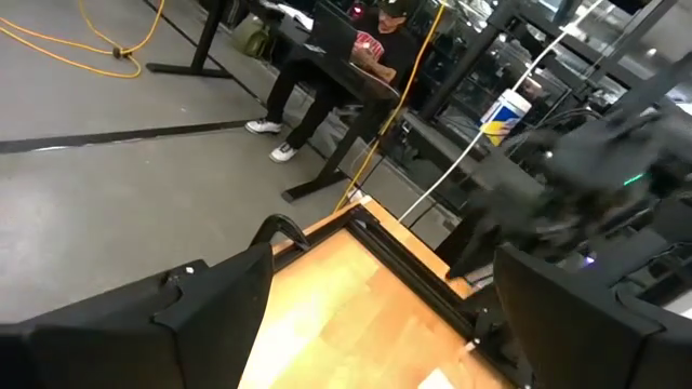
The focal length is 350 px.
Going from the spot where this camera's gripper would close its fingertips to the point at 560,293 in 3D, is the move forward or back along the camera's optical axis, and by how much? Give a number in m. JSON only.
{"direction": "back", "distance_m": 0.033}

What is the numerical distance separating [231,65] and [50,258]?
2.511 meters

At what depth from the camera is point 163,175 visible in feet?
5.690

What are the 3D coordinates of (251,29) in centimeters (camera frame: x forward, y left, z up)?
(347.8, 97.7, 168.7)

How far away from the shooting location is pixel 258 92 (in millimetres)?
3107

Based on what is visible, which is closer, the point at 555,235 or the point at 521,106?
the point at 555,235

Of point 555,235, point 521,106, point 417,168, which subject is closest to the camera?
point 555,235

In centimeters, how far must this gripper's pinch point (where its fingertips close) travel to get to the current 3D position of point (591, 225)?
30.4

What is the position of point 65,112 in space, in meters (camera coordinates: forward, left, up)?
(1.674, 1.372, 0.414)

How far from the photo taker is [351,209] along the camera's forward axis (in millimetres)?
719

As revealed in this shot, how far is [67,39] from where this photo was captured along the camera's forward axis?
2121 millimetres

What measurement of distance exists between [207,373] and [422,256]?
714 millimetres

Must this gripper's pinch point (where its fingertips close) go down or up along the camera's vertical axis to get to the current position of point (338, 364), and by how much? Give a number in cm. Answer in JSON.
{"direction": "down", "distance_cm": 19.3}

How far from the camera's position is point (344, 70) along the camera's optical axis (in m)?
1.875

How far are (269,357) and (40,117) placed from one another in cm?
184.5

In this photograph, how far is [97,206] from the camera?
4.597ft

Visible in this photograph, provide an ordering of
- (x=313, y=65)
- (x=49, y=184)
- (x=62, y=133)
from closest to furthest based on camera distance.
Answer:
(x=49, y=184) → (x=62, y=133) → (x=313, y=65)

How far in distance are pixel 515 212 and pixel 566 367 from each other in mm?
328

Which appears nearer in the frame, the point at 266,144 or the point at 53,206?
the point at 53,206

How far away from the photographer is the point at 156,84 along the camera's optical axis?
2.306 metres

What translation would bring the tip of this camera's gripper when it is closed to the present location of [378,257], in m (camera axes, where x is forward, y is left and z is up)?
(0.560, -0.047, -0.094)

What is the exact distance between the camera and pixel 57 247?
1.196 meters

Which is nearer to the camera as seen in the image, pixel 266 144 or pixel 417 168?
pixel 266 144

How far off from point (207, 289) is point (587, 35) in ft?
11.749

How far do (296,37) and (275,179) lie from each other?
0.860 metres

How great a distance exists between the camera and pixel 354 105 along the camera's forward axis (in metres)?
2.393

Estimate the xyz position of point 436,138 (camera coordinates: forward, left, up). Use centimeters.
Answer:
(104.0, -25.9, 17.7)
